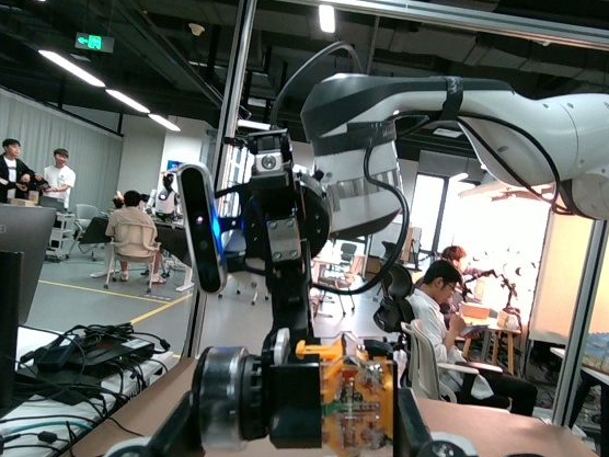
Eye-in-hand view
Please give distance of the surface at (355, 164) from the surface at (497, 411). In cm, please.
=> 128.1 centimetres
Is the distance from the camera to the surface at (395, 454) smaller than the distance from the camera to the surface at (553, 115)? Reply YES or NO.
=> YES
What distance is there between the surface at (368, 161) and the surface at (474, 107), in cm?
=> 13.7 centimetres
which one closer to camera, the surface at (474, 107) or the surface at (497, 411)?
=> the surface at (474, 107)
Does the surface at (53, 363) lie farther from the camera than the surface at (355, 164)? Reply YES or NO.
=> YES
